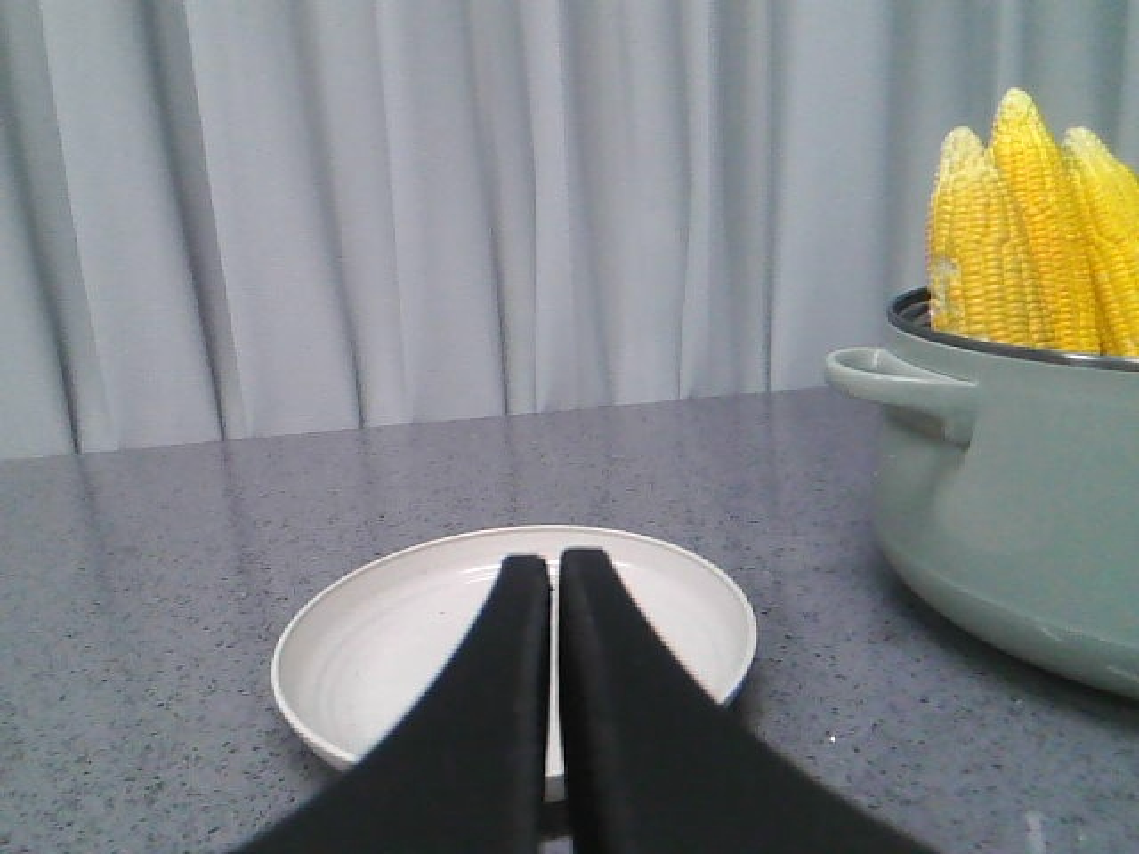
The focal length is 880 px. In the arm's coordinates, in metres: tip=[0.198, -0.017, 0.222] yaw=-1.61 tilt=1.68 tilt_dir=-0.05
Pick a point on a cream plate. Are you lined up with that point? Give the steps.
Cream plate: pixel (365, 648)
Where the gripper would land, going straight down: below the image
Offset right in the image ≈ -0.085 m
Offset up in the image ≈ 0.235 m
Image right, in the arm's axes = (cos(yaw), sin(yaw)) = (cos(-1.61), sin(-1.61)) = (-0.039, -0.999)
Image up, in the arm's axes = (-sin(yaw), cos(yaw)) = (0.999, -0.039)
Move = offset right · image right + offset up · image up = -0.085 · (-0.039, -0.999) + 0.235 · (0.999, -0.039) = (0.238, 0.076) m
Target = tip + move = (0.198, -0.017) + (0.238, 0.076) = (0.436, 0.059) m
Distance to move = √(0.238² + 0.076²) = 0.250 m
Lined up (within 0.02 m)? 0.250 ≥ 0.02, so no
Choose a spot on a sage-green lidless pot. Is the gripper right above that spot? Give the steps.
Sage-green lidless pot: pixel (1006, 490)
Where the gripper would land, going straight down: below the image
Offset right in the image ≈ 0.165 m
Offset up in the image ≈ 0.190 m
Image right, in the arm's axes = (cos(yaw), sin(yaw)) = (cos(-1.61), sin(-1.61)) = (-0.039, -0.999)
Image up, in the arm's axes = (-sin(yaw), cos(yaw)) = (0.999, -0.039)
Move = offset right · image right + offset up · image up = 0.165 · (-0.039, -0.999) + 0.190 · (0.999, -0.039) = (0.183, -0.172) m
Target = tip + move = (0.198, -0.017) + (0.183, -0.172) = (0.381, -0.189) m
Distance to move = √(0.183² + (-0.172)²) = 0.251 m
Lined up (within 0.02 m)? 0.251 ≥ 0.02, so no
